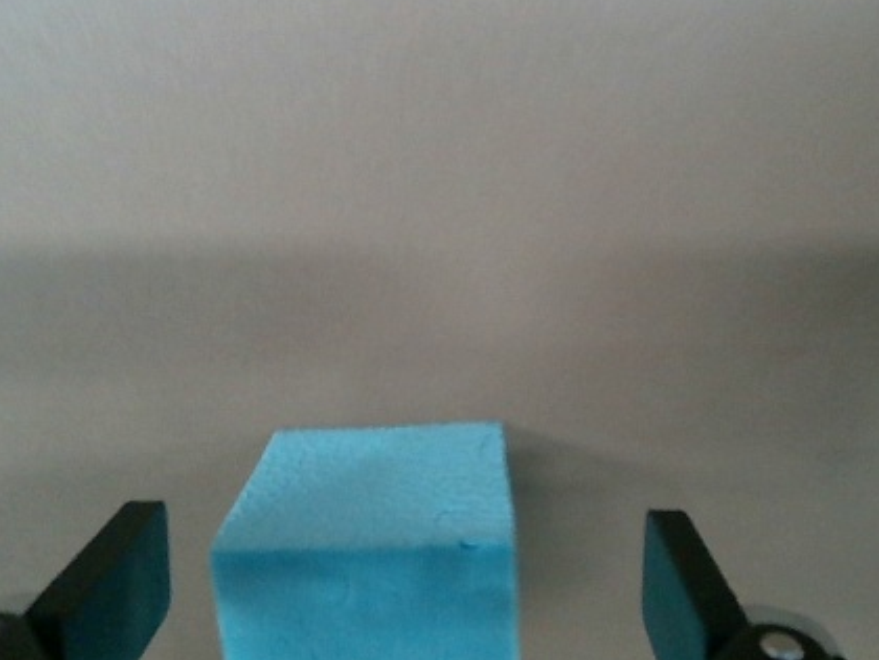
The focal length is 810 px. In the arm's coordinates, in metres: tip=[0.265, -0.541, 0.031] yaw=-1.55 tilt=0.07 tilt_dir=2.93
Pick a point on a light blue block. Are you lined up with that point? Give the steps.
Light blue block: at (373, 573)
Spot straight below the gripper: (407, 550)
Offset right in the image ≈ -0.005 m
Offset up in the image ≈ 0.004 m
Image right, in the arm's axes = (cos(yaw), sin(yaw)) = (cos(-1.55), sin(-1.55)) = (0.021, -1.000)
Image up, in the arm's axes = (-sin(yaw), cos(yaw)) = (1.000, 0.021)
Move = offset right × image right + offset up × image up = -0.005 × (0.021, -1.000) + 0.004 × (1.000, 0.021) = (0.004, 0.005) m
Target = tip + move = (0.265, -0.541) + (0.004, 0.005) = (0.269, -0.536) m
Distance to move = √(0.004² + 0.005²) = 0.006 m
Lined up (within 0.02 m)? 0.006 < 0.02, so yes
